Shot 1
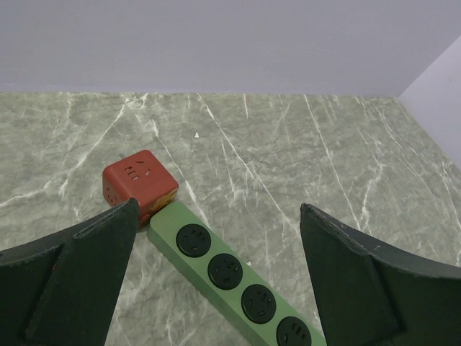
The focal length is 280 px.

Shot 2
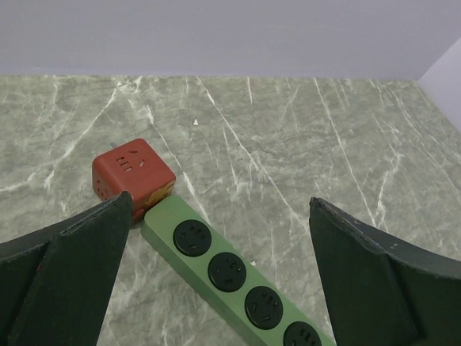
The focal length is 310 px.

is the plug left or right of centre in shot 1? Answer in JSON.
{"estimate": "left"}

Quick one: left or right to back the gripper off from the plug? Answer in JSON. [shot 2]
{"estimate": "right"}

